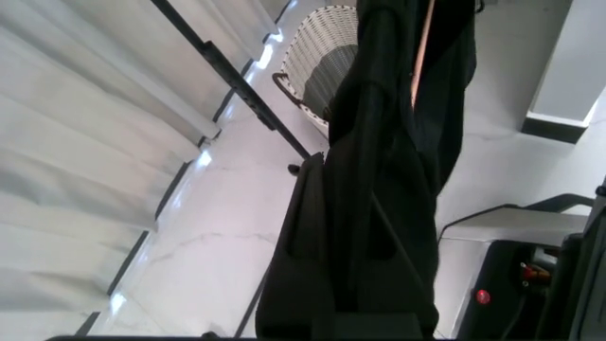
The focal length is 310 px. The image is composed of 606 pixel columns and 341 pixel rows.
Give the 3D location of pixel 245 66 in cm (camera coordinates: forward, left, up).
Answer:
(166.1, 30.1, 57.2)

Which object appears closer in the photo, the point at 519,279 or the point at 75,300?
the point at 519,279

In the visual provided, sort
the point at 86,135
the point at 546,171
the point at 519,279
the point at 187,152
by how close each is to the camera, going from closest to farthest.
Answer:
the point at 519,279 → the point at 546,171 → the point at 86,135 → the point at 187,152

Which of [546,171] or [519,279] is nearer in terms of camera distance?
[519,279]

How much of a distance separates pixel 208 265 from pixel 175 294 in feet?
0.618

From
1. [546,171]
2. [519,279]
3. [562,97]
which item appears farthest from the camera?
[546,171]

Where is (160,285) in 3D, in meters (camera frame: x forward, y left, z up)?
(1.327, 0.610, -0.490)

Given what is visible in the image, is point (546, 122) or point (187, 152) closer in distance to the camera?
point (546, 122)

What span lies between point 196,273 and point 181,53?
3.146 feet

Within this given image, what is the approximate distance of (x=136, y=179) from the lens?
139.9cm

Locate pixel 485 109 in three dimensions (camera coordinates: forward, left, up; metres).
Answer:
(1.070, -0.643, 0.221)

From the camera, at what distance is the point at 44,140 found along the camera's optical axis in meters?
1.079

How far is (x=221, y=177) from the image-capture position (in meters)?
1.442

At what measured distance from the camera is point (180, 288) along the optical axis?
4.190 feet

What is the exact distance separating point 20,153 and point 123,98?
386mm

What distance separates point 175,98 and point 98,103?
0.935 ft

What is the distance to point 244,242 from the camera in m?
1.244

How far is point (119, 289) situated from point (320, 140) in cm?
114.3

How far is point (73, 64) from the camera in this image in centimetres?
105.3

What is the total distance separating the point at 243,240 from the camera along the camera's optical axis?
49.24 inches

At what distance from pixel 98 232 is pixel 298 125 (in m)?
0.988

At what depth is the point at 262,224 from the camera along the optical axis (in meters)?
1.247

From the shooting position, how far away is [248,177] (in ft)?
4.514
